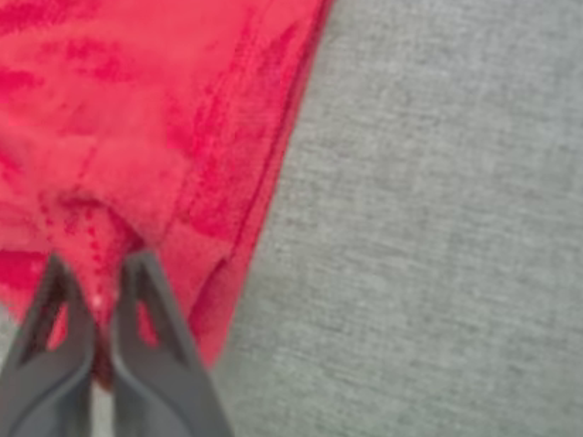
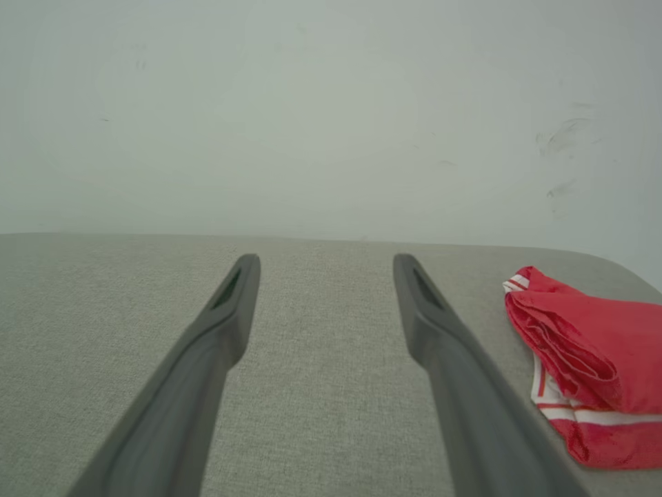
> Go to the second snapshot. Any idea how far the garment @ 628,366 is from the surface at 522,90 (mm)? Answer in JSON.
{"answer_mm": 470}
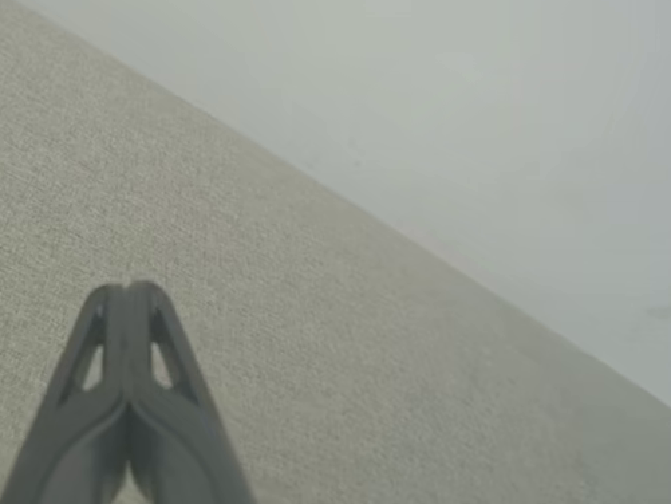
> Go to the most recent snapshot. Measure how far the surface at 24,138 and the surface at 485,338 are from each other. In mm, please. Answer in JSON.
{"answer_mm": 323}
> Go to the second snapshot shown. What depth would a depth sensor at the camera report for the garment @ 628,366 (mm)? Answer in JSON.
{"answer_mm": 222}
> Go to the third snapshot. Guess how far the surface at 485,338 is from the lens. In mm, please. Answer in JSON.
{"answer_mm": 471}
